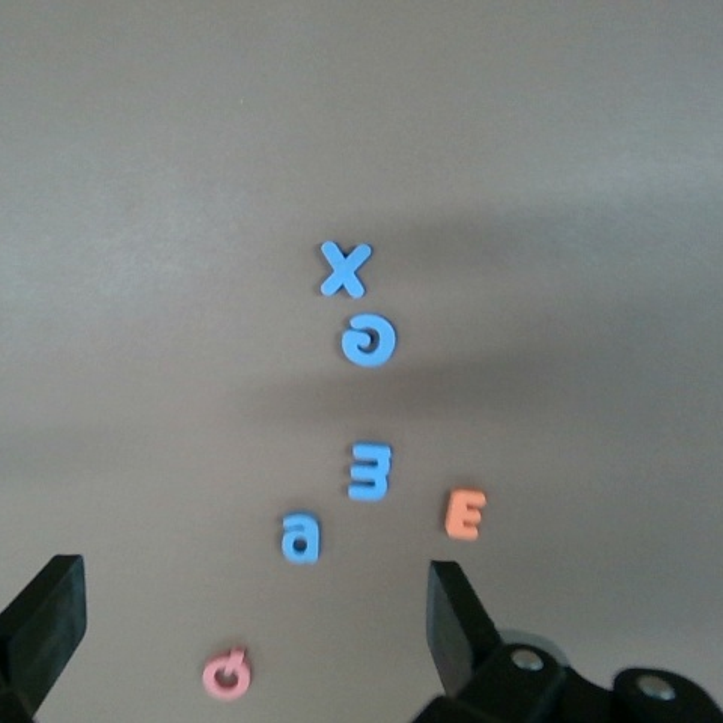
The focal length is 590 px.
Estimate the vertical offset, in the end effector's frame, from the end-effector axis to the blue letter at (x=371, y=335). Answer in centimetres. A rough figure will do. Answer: Up by 6 centimetres
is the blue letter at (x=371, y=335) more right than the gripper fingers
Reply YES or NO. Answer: YES
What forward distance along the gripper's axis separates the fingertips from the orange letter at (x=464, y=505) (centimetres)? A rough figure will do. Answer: 22 centimetres
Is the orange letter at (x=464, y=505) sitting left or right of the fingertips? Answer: Right
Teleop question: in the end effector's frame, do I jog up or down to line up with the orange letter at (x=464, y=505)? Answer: Down
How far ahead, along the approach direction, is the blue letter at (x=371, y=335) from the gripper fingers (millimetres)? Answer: 210 millimetres
